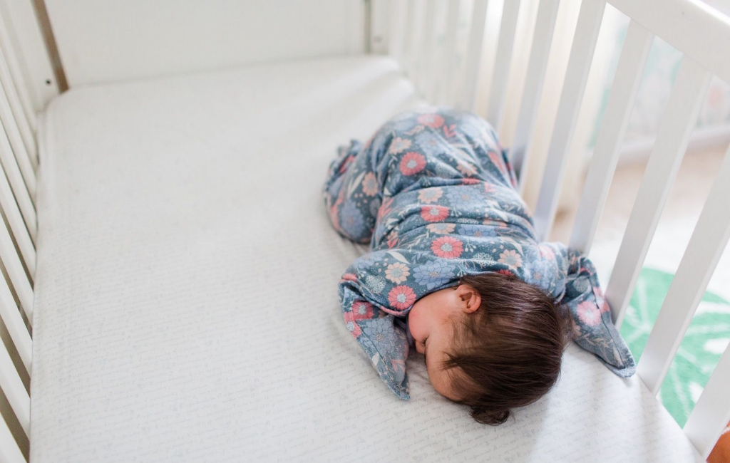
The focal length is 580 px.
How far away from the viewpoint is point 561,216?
1924mm

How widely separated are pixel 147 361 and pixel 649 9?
930 mm

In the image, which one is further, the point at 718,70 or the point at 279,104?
the point at 279,104

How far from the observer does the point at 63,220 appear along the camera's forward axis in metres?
1.17

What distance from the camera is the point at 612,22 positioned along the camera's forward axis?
1501 millimetres

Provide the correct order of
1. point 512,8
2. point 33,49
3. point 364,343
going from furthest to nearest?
point 33,49
point 512,8
point 364,343

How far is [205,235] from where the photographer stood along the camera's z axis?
1.17 metres

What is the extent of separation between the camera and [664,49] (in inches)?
76.3

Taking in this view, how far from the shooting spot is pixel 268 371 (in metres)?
0.92

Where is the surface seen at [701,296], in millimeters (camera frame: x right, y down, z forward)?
(476, 92, 819)

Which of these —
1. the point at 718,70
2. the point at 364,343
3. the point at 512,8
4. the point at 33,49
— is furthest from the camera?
the point at 33,49

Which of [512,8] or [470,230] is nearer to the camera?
[470,230]

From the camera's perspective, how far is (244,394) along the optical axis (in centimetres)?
88

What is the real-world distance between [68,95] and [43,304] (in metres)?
0.73

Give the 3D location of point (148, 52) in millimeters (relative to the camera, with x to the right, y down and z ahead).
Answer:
(-585, -485, 1565)

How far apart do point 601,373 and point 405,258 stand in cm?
36

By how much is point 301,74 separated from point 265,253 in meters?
0.72

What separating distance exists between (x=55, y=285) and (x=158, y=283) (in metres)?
0.18

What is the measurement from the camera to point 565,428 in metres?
0.86

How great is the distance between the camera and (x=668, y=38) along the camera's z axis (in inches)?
31.9

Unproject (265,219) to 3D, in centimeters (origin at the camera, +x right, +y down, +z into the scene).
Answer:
(-21, -3, 122)

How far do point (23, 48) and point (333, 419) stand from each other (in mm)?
1169

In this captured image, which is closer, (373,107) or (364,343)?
(364,343)
